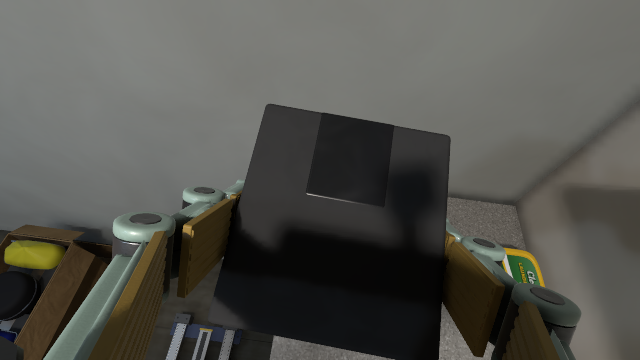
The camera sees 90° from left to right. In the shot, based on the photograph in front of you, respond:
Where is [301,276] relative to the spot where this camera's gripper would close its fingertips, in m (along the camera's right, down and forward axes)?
(-0.020, 0.018, -0.037)

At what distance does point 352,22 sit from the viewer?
53.1 cm

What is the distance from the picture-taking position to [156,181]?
1.06 meters

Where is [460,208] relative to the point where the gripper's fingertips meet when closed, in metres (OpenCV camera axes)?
(0.386, 0.050, 0.703)

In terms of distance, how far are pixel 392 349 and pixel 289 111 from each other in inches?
5.44

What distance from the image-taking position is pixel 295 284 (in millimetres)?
160

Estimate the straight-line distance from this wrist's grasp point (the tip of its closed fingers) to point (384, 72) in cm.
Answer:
48.4

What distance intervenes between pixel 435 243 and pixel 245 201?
0.10m

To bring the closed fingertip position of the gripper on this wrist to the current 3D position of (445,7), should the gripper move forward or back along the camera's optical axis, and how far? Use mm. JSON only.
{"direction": "forward", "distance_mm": 297}

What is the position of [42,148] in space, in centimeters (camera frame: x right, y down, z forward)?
(-84.3, -9.6, 97.0)

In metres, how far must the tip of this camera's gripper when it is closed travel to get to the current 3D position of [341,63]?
0.47

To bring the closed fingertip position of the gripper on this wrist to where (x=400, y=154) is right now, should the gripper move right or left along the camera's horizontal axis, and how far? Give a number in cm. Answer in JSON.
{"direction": "right", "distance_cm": 3.6}

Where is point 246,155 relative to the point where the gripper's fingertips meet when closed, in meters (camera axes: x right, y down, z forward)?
(-0.213, -0.098, 0.683)

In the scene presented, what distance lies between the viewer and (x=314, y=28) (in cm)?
54.8

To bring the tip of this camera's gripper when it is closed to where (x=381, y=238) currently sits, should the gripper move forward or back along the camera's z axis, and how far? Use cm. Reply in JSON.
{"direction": "back", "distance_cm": 2.9}

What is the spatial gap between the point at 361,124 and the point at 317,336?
117 mm

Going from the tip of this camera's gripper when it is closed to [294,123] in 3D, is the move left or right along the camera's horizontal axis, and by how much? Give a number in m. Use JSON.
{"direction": "left", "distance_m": 0.026}

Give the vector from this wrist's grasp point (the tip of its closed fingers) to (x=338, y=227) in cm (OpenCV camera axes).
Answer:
(-0.1, -0.5, -2.8)

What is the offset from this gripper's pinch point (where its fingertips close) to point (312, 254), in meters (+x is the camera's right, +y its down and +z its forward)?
(-0.014, 0.008, -0.033)

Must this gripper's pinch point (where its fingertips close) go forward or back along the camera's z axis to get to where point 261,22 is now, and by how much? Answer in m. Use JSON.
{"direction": "forward", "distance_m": 0.352}
